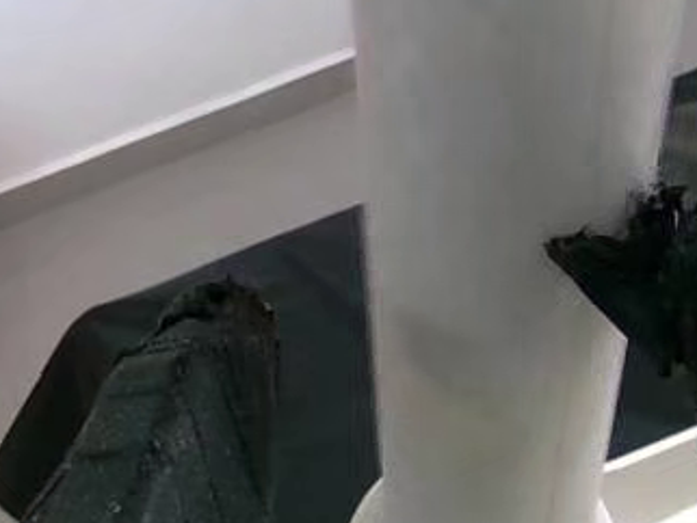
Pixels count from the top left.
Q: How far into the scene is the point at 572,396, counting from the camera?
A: 0.127m
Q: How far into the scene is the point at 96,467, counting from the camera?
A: 0.069m
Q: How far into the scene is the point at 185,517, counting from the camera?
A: 0.070m
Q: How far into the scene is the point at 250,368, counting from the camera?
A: 0.089m
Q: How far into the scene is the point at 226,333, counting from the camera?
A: 0.086m
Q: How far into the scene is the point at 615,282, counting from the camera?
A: 0.093m
